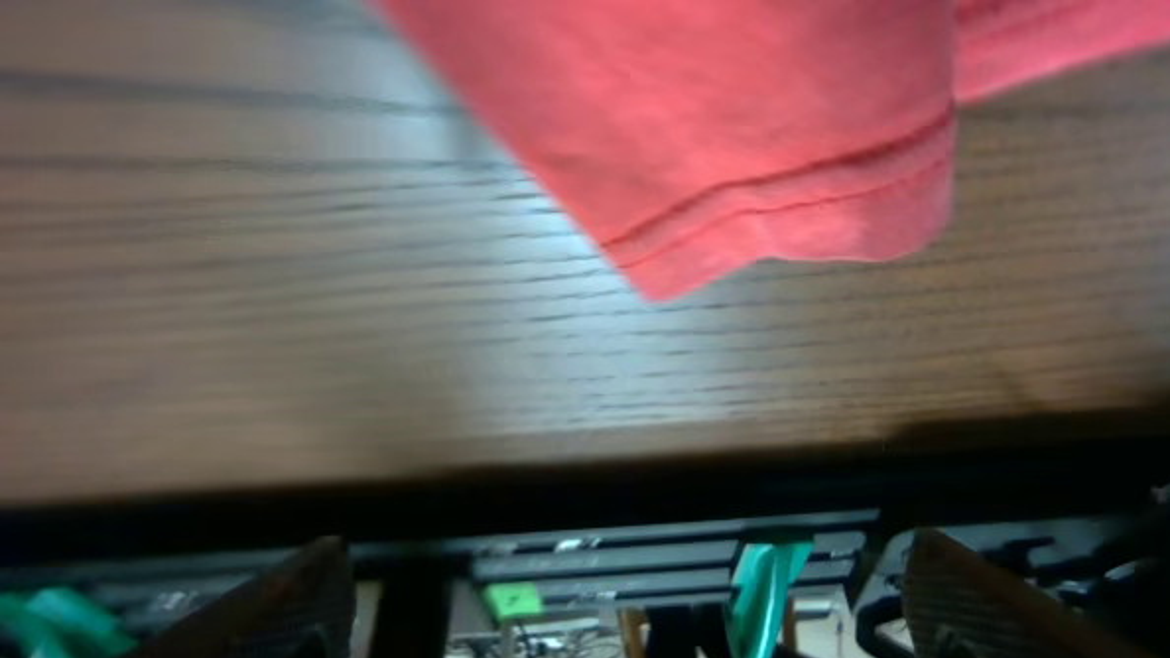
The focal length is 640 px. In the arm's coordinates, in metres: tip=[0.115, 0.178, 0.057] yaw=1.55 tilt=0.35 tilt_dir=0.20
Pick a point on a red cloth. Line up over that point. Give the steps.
Red cloth: pixel (729, 127)
Spot straight below the gripper: (601, 279)
Error right in the picture ≈ 0.025 m
Error up in the picture ≈ 0.038 m
Picture right, in the arm's axes = (cos(yaw), sin(yaw)) = (cos(1.55), sin(1.55)) = (0.021, 1.000)
Picture up, in the arm's axes = (-sin(yaw), cos(yaw)) = (-1.000, 0.021)
Move = error right × picture right + error up × picture up = 0.025 × (0.021, 1.000) + 0.038 × (-1.000, 0.021) = (-0.037, 0.026) m
Target = tip + move = (0.115, 0.178) + (-0.037, 0.026) = (0.078, 0.204) m
Distance to move = √((-0.037)² + 0.026²) = 0.045 m
Lined up before moving (within 0.02 m)? 0.045 ≥ 0.02, so no
